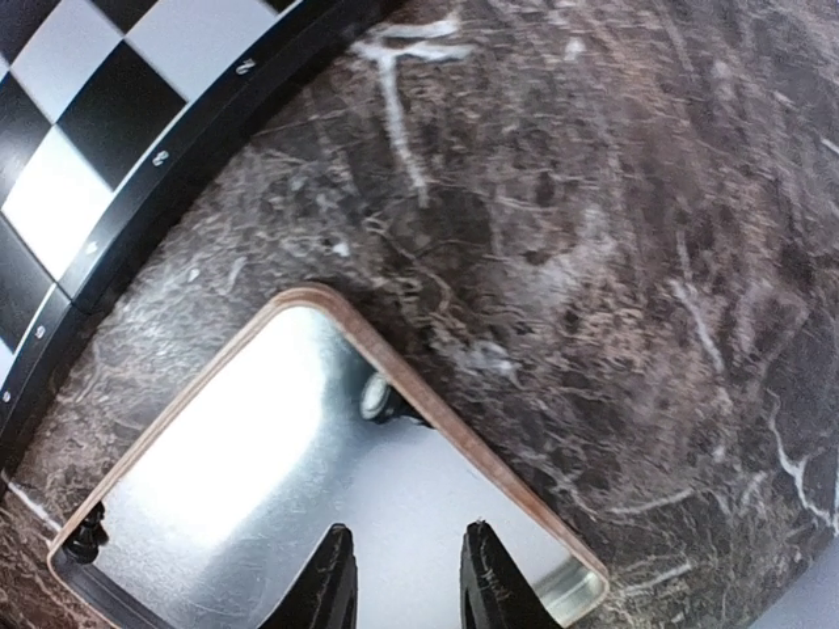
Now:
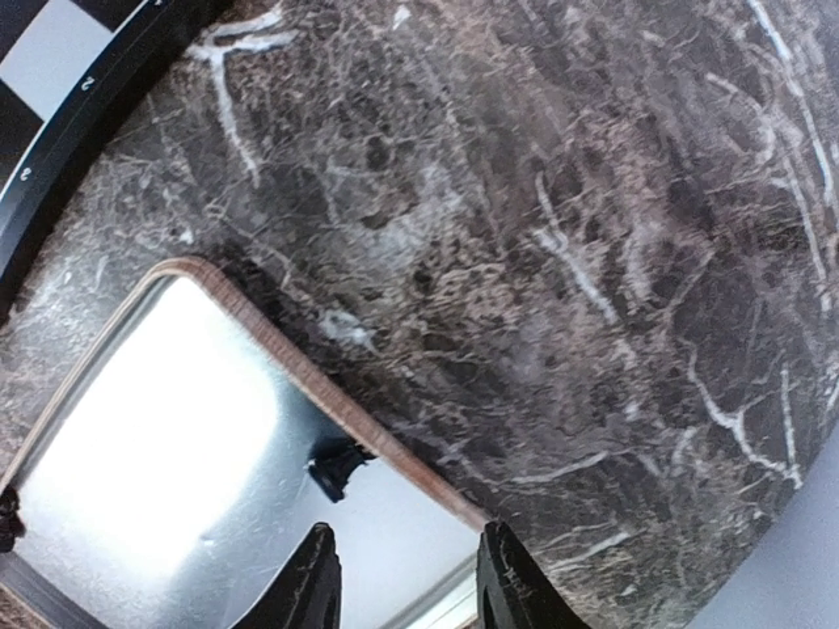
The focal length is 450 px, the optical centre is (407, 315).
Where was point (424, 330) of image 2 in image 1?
[564, 367]
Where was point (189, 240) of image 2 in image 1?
[343, 253]
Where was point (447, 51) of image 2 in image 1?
[614, 93]
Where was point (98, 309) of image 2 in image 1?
[228, 314]
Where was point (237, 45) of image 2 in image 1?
[409, 50]
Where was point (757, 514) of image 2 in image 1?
[797, 557]
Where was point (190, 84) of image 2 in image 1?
[355, 84]
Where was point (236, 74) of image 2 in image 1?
[407, 81]
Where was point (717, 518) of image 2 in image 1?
[765, 557]
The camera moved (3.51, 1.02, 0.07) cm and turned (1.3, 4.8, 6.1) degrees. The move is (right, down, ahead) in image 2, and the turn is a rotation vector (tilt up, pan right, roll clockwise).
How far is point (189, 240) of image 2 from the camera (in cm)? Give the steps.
Same point in image 1: (343, 253)
Lens distortion: too large to triangulate
Estimated depth ≈ 12.2 cm
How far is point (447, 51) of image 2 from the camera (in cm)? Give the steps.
Same point in image 1: (614, 93)
Lens distortion: too large to triangulate
Estimated depth ≈ 12.7 cm
